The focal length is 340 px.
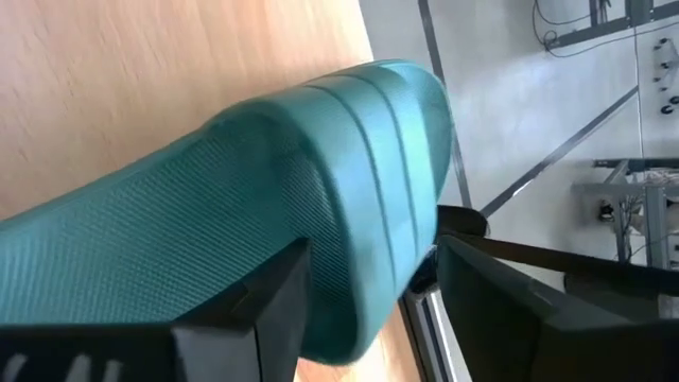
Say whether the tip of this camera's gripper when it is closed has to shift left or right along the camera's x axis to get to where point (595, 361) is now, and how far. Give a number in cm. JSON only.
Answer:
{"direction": "right", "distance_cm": 2.4}

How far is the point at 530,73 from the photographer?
2358 mm

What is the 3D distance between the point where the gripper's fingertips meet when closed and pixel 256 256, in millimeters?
43

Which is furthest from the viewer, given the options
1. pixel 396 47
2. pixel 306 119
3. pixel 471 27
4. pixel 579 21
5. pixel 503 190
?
pixel 579 21

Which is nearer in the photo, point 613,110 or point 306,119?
point 306,119

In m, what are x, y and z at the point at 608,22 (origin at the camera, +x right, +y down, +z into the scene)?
(1.911, -1.224, 2.458)

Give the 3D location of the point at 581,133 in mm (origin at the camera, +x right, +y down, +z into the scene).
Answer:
(2084, -514, 2984)

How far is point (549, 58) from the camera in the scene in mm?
2539

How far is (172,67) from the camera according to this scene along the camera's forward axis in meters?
0.133

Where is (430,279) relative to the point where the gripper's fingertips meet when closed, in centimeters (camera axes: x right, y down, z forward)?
(4.9, 4.2, 12.7)

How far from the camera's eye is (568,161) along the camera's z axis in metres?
2.790

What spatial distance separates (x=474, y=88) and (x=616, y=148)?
263.5cm

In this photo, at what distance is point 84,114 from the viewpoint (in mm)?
117

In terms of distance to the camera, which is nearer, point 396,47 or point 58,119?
point 58,119

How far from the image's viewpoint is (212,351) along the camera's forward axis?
0.140ft

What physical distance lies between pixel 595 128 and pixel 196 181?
12.890 ft

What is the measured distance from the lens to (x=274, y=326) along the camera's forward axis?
0.067 metres

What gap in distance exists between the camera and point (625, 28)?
7.875 feet

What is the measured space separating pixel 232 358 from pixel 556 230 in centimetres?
313.4

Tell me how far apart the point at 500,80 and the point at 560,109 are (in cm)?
93.0

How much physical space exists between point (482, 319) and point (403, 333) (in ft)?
0.775

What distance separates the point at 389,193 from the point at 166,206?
74mm

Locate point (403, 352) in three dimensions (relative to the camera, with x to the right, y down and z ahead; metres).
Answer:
(0.051, 0.138, 0.293)

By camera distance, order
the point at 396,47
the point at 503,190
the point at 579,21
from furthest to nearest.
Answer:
the point at 579,21 → the point at 503,190 → the point at 396,47

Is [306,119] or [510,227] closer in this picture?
[306,119]

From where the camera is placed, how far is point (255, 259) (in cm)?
12.0

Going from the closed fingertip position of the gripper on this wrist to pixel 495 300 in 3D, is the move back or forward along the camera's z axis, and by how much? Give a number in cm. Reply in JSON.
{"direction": "back", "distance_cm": 3.8}
